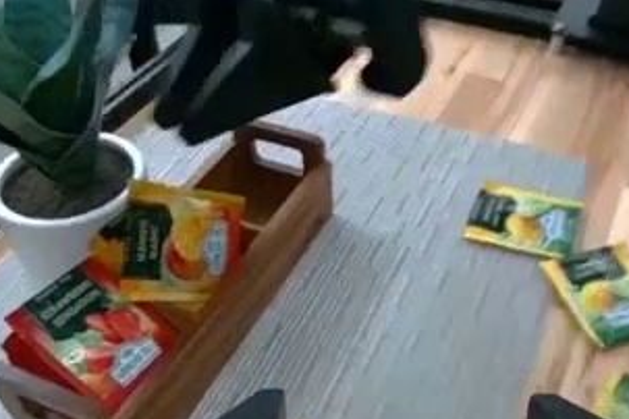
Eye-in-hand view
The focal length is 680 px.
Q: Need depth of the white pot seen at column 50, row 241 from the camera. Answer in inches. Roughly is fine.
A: The white pot seen at column 50, row 241 sits 15 in from the camera.
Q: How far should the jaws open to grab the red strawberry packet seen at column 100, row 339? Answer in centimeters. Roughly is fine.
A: Measured across, the red strawberry packet seen at column 100, row 339 comes to 7 cm.
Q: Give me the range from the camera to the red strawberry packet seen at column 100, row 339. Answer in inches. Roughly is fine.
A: The range from the camera to the red strawberry packet seen at column 100, row 339 is 14 in.
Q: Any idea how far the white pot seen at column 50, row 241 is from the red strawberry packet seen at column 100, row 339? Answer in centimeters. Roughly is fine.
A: The straight-line distance between the white pot seen at column 50, row 241 and the red strawberry packet seen at column 100, row 339 is 8 cm.
